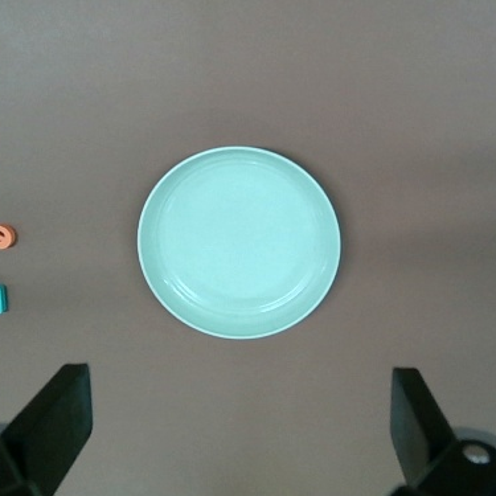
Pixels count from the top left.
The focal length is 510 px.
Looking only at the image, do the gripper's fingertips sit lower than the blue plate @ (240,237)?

Yes

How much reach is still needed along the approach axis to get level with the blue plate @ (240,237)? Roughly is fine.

Approximately 358 mm

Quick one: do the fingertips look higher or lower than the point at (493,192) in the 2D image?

Lower

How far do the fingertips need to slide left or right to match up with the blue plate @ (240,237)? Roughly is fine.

Left by 26 mm

